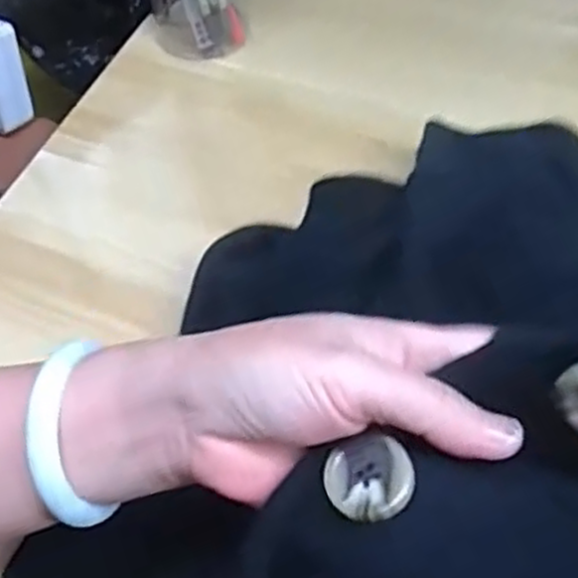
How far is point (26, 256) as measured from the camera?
52.5 centimetres

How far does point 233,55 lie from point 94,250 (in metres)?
0.22

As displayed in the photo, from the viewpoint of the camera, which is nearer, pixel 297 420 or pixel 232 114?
pixel 297 420

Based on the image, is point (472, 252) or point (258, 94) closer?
point (472, 252)

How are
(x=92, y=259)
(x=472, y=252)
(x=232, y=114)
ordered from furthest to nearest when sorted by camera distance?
(x=232, y=114) → (x=92, y=259) → (x=472, y=252)

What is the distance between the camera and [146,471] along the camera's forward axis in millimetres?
263

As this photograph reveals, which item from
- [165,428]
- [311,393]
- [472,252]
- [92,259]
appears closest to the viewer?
[311,393]

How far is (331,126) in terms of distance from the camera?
1.885 ft

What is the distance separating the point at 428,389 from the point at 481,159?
29.0 cm

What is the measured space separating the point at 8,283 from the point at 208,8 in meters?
0.27

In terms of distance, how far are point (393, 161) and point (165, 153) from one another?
0.561 ft

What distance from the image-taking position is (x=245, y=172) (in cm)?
56.4

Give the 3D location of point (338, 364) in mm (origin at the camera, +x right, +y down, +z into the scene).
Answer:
(14, 22, 232)

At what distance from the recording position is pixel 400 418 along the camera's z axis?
234 millimetres

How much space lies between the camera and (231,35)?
0.63 metres

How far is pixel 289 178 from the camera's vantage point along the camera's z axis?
0.56 m

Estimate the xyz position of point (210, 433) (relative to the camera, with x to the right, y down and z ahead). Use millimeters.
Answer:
(-26, 47, 249)

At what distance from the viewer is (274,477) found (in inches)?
9.97

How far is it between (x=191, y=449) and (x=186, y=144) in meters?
0.37

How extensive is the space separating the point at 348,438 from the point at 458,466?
3.3 cm

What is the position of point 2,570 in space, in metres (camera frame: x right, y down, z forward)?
(-0.152, 0.150, 0.396)

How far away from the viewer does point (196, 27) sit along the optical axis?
2.007ft

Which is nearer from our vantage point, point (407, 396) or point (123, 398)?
point (407, 396)
